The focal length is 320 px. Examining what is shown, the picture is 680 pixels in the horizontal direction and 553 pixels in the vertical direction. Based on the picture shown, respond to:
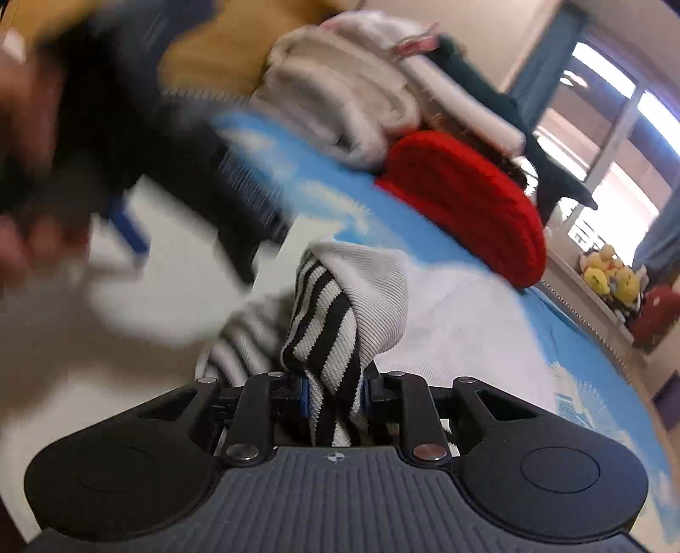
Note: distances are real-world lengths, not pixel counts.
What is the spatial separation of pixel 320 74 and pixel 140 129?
0.99 m

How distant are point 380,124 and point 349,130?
109mm

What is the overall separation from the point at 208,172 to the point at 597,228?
246.8cm

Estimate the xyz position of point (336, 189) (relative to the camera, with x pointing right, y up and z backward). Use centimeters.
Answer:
(-0.2, 21.1, -67.6)

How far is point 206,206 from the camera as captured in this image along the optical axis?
13.4cm

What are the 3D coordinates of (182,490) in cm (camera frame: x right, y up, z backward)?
(-2.7, -3.5, -4.2)

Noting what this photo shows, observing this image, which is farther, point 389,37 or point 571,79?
point 571,79

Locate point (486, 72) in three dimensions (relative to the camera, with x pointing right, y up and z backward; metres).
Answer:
(0.673, 0.965, -1.084)

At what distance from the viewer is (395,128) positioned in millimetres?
880

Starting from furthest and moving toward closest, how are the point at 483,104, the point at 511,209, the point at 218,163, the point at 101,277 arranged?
the point at 483,104 > the point at 511,209 > the point at 101,277 > the point at 218,163

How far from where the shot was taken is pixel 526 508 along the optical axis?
0.04m

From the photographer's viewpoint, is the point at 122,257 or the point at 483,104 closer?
the point at 122,257

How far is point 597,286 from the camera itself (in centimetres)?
110.0

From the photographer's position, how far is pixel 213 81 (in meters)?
0.88

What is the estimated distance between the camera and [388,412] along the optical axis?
0.09 meters

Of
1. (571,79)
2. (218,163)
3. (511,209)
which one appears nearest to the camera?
(218,163)

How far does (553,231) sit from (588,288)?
1.035 ft

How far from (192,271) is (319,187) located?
1.388 feet

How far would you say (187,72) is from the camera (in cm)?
77.5

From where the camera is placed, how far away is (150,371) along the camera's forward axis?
0.578ft

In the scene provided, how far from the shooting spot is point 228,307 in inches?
9.98

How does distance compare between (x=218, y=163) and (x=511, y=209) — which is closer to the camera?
(x=218, y=163)

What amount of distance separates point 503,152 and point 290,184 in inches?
27.01
